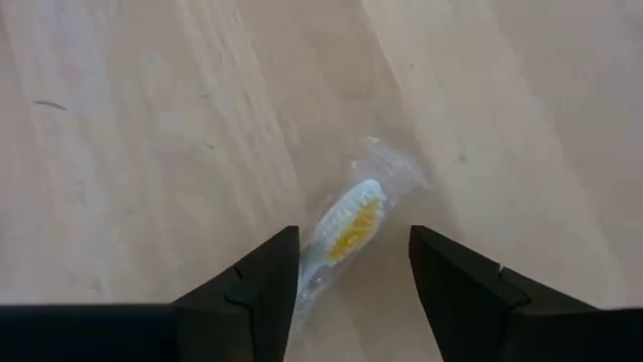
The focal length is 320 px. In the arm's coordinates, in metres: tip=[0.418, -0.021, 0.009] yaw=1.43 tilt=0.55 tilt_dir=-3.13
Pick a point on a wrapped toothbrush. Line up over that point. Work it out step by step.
Wrapped toothbrush: at (320, 270)
Spot straight below the gripper: (353, 236)
Offset right in the picture ~ -0.011 m
Offset up in the picture ~ -0.012 m
Picture right, in the arm's axes = (cos(yaw), sin(yaw)) = (cos(1.43), sin(1.43)) = (0.140, 0.990)
Picture up, in the arm's axes = (-sin(yaw), cos(yaw)) = (-0.990, 0.140)
Move = offset right * picture right + offset up * picture up = -0.011 * (0.140, 0.990) + (-0.012) * (-0.990, 0.140) = (0.010, -0.013) m
Goal = tip + move = (0.418, -0.021) + (0.010, -0.013) = (0.428, -0.034) m
Length of the move = sqrt(0.010**2 + (-0.013)**2) = 0.016 m
Lined up already (within 0.02 m)? 0.016 < 0.02, so yes
